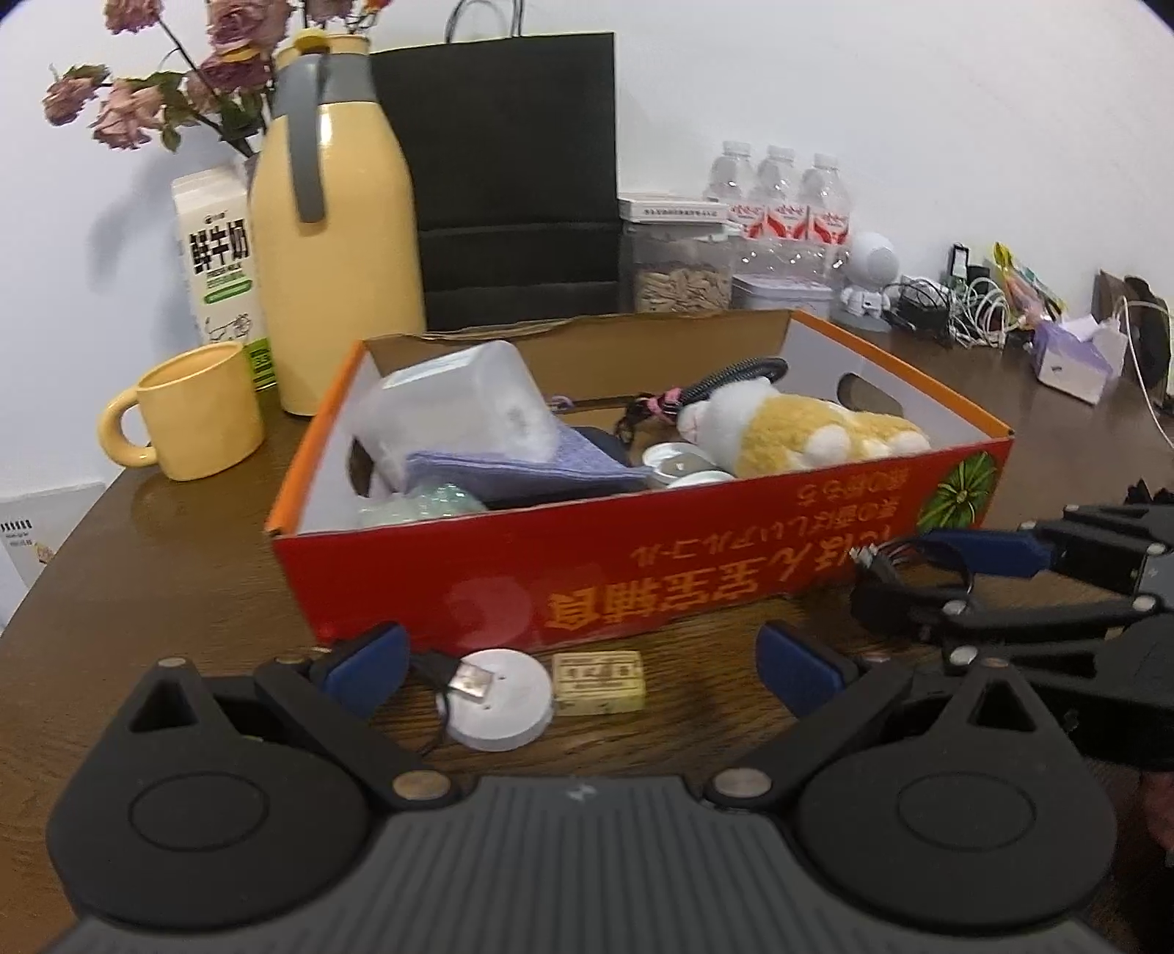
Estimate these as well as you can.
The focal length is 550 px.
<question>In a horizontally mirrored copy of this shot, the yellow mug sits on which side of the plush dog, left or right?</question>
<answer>right</answer>
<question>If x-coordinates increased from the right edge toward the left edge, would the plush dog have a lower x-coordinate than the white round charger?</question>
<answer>yes</answer>
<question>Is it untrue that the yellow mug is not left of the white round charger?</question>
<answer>yes</answer>
